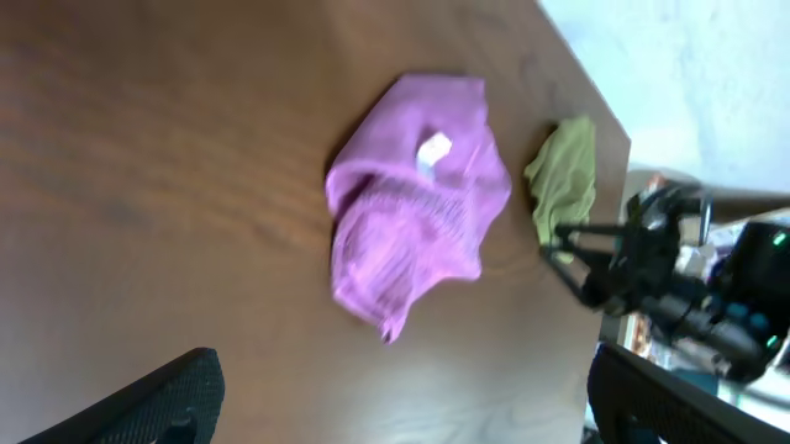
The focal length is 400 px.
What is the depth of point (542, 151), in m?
0.530
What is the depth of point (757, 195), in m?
1.140
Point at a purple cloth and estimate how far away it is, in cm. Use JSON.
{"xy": [415, 213], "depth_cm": 29.2}
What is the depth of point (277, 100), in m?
0.254
